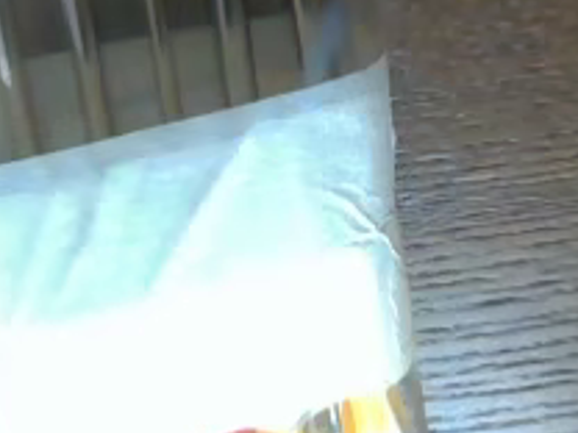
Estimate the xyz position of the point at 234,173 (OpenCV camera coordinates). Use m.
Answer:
(-0.007, -0.006, 0.114)

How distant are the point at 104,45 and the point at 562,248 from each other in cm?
9.0

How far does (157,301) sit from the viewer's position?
0.119 meters

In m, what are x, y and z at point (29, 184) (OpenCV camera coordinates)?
(-0.032, -0.004, 0.109)

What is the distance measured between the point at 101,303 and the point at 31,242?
12 millimetres

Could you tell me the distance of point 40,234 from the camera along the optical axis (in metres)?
0.112

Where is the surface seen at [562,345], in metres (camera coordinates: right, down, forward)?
(0.050, 0.023, 0.169)

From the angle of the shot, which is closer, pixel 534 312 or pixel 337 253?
pixel 337 253

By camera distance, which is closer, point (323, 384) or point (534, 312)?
point (323, 384)

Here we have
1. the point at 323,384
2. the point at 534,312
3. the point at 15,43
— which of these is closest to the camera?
the point at 15,43

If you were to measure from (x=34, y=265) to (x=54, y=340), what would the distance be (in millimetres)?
11

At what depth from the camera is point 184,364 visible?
0.410ft

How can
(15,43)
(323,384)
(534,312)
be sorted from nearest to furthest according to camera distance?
(15,43), (323,384), (534,312)

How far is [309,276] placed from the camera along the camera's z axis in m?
0.122

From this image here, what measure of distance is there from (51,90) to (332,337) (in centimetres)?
5.1

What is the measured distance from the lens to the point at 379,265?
0.125 metres

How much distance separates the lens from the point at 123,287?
117mm

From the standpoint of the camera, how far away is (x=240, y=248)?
4.65 inches

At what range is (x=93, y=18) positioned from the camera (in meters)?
0.115

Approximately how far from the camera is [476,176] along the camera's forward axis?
0.155m

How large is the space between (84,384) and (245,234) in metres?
0.030

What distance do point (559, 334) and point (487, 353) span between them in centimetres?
1.4
